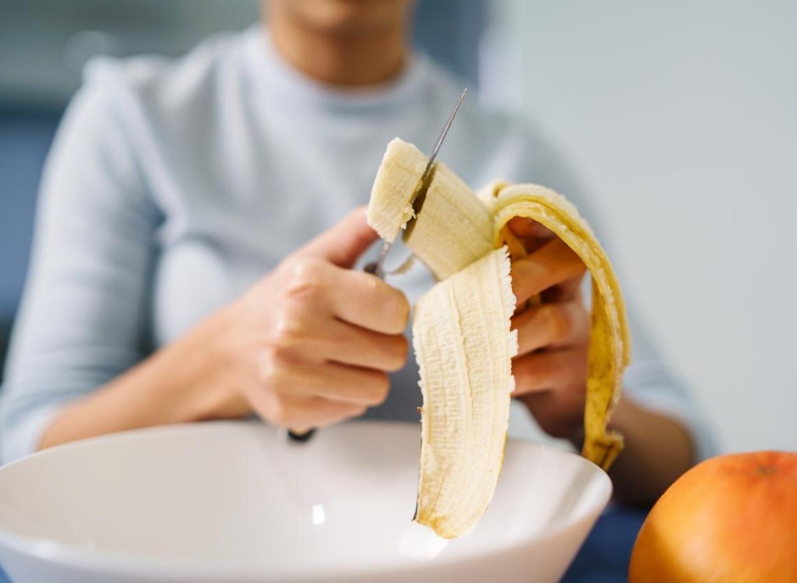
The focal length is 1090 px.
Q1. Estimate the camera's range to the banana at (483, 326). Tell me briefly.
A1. That's 441mm.

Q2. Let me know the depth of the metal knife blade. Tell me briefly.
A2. 488mm.

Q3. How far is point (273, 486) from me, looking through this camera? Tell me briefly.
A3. 543mm, roughly.

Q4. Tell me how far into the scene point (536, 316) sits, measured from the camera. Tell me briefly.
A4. Estimated at 505mm.

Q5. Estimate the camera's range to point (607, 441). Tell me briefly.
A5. About 485mm from the camera.

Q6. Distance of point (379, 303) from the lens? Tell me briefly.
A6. 488mm or so.

